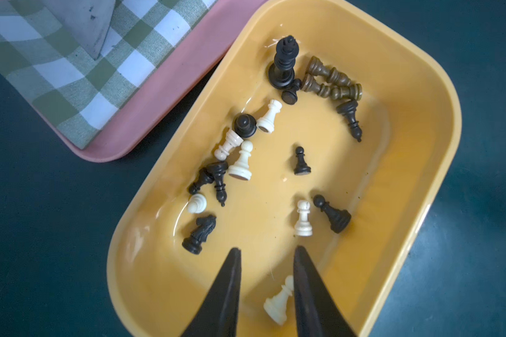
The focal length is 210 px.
### does the gripper's pointing line pass within 4 cm of the white pawn at [276, 302]
No

### How much does the wrist need to advance for the fingertips to be even with the white pawn at [276, 302], in cm?
3.7 cm

